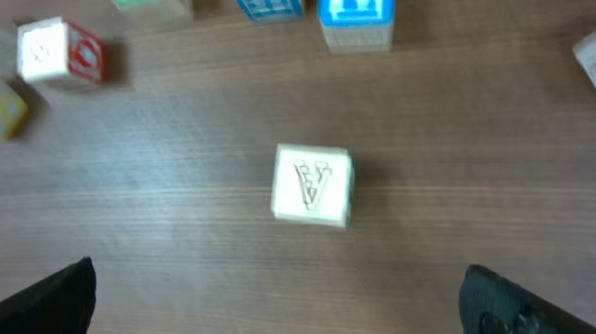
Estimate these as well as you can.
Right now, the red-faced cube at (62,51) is 17.6cm from the gripper tips.
